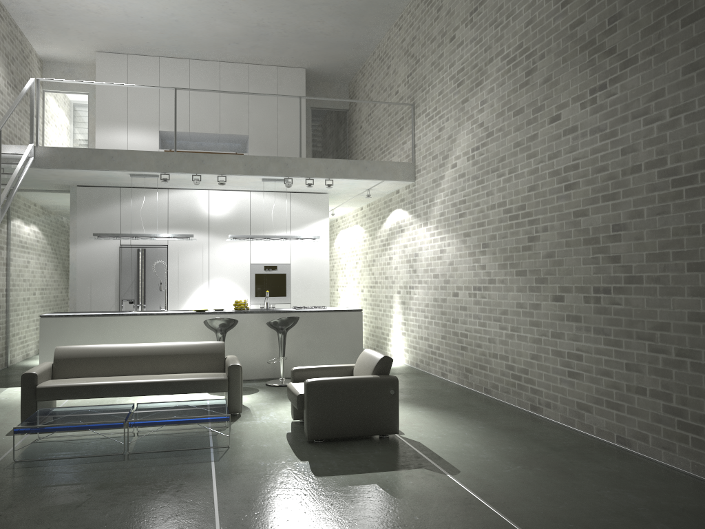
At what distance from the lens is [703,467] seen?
420 centimetres

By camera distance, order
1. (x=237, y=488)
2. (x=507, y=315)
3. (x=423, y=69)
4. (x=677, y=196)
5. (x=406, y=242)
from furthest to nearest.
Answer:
(x=406, y=242), (x=423, y=69), (x=507, y=315), (x=677, y=196), (x=237, y=488)

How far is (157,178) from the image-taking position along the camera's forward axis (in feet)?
30.0

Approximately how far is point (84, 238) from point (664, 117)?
8636 mm

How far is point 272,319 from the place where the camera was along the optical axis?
877 cm

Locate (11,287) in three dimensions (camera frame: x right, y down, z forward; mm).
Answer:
(-5732, 388, 10259)

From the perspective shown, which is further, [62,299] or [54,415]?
[62,299]

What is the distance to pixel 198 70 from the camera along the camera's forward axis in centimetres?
1258

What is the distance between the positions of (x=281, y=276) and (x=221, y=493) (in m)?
6.86

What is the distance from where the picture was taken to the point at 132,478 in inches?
170

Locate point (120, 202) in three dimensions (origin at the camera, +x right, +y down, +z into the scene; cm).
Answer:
(-384, -103, 1011)

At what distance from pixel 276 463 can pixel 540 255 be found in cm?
335

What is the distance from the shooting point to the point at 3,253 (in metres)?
10.1

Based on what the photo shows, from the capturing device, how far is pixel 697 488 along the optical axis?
158 inches

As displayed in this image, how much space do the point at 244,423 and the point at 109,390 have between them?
1.36 meters

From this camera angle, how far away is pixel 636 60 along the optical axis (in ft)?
15.9

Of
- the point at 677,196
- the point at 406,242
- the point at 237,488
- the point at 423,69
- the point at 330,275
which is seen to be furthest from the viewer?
the point at 330,275

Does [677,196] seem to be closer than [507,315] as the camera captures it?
Yes

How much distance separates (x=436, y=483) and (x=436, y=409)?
2.46m

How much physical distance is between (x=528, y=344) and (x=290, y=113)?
8351 mm

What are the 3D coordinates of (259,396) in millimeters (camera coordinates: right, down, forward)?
(-1128, 1606, 7436)

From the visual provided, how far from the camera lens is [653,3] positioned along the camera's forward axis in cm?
466
